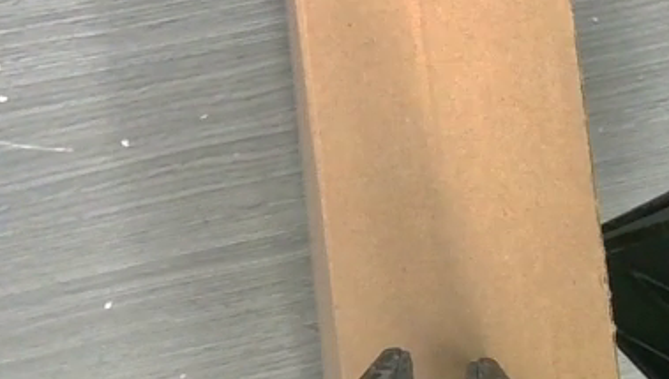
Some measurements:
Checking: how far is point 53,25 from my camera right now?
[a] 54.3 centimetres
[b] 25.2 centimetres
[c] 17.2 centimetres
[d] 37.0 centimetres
d

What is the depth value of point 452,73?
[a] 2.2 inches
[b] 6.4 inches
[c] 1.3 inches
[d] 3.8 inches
b

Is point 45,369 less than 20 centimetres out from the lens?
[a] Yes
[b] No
b

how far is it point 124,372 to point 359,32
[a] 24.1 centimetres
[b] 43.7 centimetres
a

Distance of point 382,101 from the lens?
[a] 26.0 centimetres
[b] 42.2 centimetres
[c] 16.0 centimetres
c

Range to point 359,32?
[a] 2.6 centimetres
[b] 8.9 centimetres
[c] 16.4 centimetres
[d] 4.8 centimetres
c

